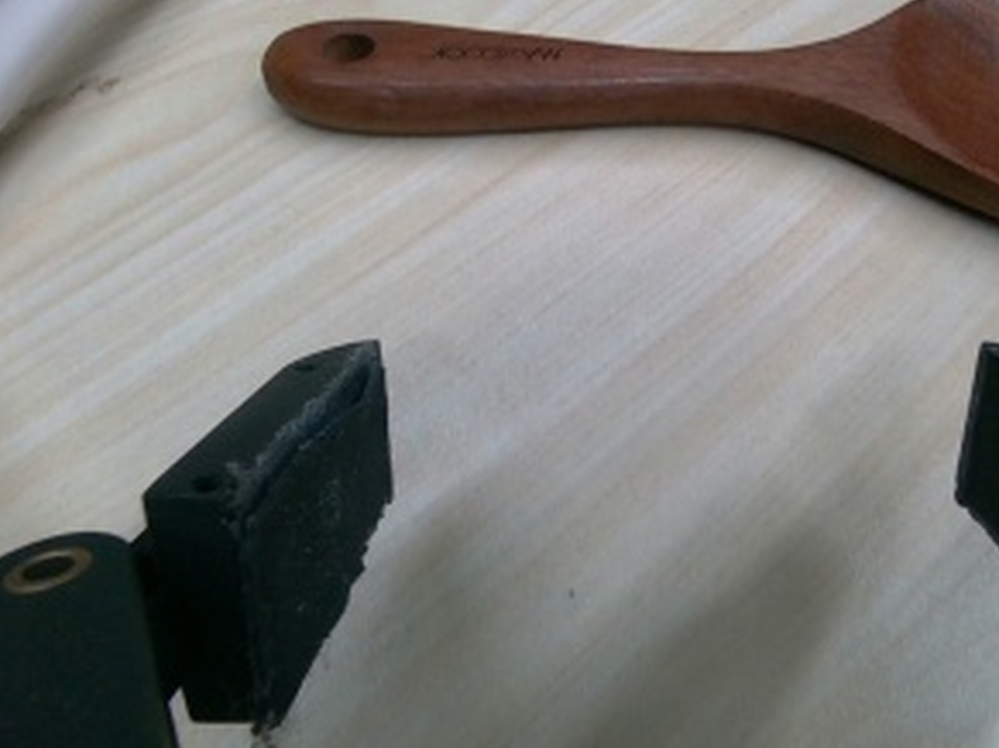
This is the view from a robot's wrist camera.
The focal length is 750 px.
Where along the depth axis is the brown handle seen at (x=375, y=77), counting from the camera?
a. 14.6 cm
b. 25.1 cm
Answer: a.
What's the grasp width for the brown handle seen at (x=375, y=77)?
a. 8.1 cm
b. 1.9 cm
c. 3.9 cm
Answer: b.
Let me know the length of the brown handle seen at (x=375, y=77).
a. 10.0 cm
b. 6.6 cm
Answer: a.
